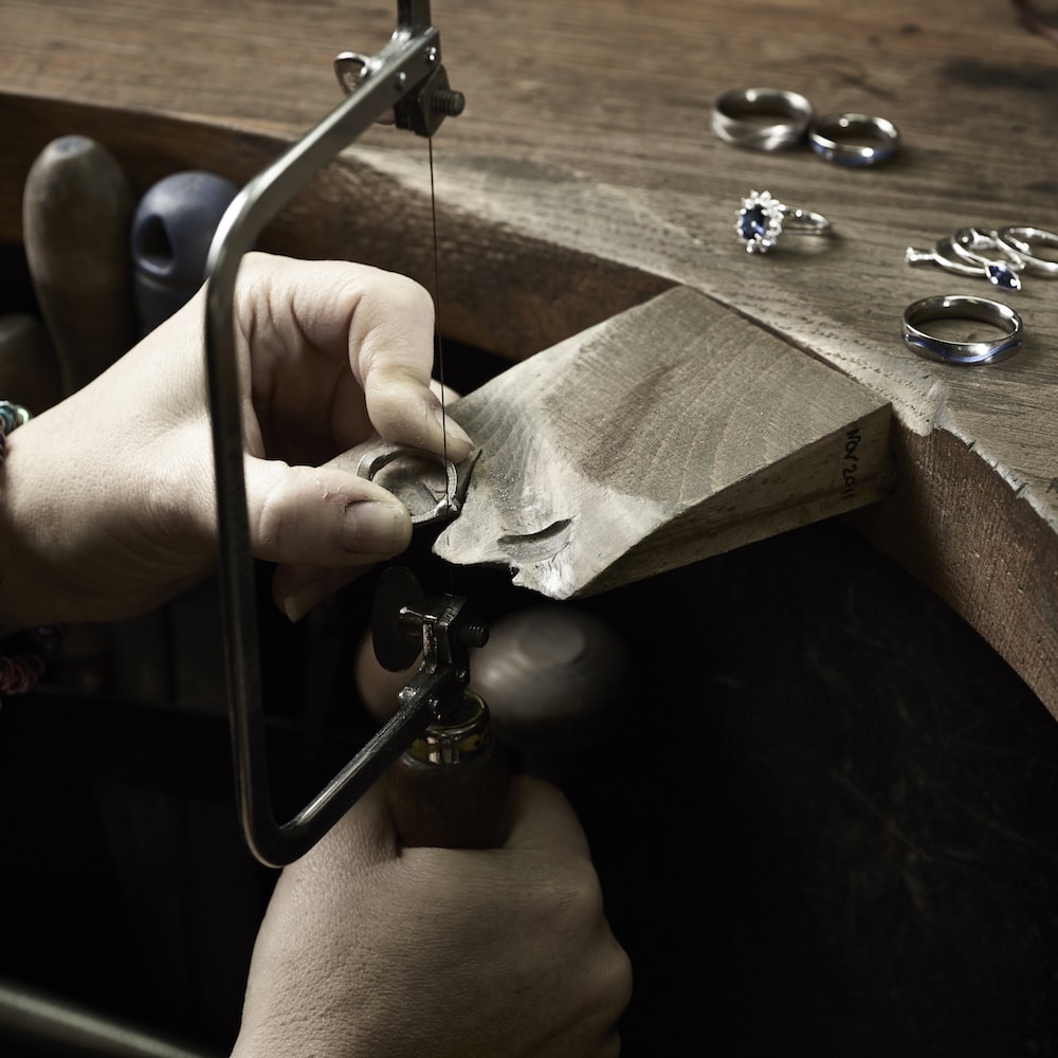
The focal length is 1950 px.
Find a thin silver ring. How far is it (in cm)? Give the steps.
Position in the image: (962, 312)
Edge pixels: (904, 325), (1021, 333)
Size in pixels = √((1021 − 904)² + (333 − 325)²) = 117 px
Physical size ≈ 2.3 cm
Depth = focal length × physical size ÷ size in pixels = 1950 × 2.3 ÷ 117 = 38.3 cm
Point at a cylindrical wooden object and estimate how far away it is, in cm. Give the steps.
Position in the image: (79, 254)
Edge pixels: (71, 135), (90, 381)
Size in pixels = √((90 − 71)² + (381 − 135)²) = 247 px
Physical size ≈ 5.7 cm
Depth = focal length × physical size ÷ size in pixels = 1950 × 5.7 ÷ 247 = 45.0 cm
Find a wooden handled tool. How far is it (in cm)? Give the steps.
Position in the image: (458, 729)
Edge pixels: (407, 570), (464, 847)
Size in pixels = √((464 − 407)² + (847 − 570)²) = 283 px
Physical size ≈ 5.1 cm
Depth = focal length × physical size ÷ size in pixels = 1950 × 5.1 ÷ 283 = 35.1 cm
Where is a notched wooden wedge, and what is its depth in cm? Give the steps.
Position in the image: (660, 449)
Edge pixels: (467, 493), (886, 404)
Size in pixels = √((886 − 467)² + (493 − 404)²) = 428 px
Physical size ≈ 7.7 cm
Depth = focal length × physical size ÷ size in pixels = 1950 × 7.7 ÷ 428 = 35.1 cm
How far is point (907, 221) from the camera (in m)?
0.416
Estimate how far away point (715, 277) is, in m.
0.395
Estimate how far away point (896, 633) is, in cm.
43.0
